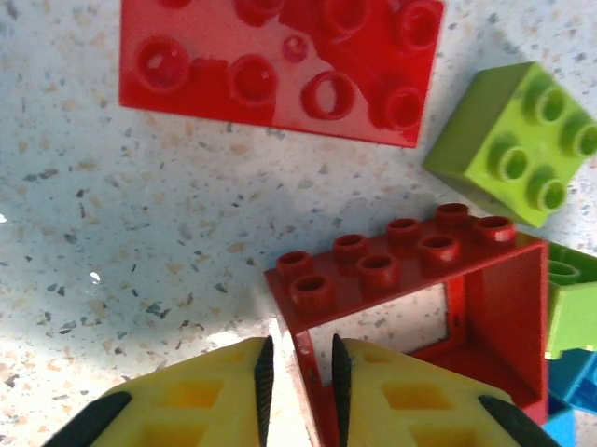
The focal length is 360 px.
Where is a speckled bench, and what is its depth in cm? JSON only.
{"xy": [113, 242], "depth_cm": 8.9}
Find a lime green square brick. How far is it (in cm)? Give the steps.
Position in the image: (513, 140)
Opposite edges: (460, 103), (574, 174)
Size in the image = √((574 - 460)² + (174 - 103)²) = 134 px
Physical size ≈ 3.6 cm
Depth = focal length × physical size / size in the image = 360 × 3.6 / 134 = 9.7 cm
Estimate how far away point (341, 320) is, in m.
0.112
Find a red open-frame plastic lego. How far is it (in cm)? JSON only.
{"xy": [410, 308], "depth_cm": 11.8}
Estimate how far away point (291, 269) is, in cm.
9.0
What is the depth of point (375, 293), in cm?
7.9
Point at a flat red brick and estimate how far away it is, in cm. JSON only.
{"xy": [281, 65], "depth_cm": 7.0}
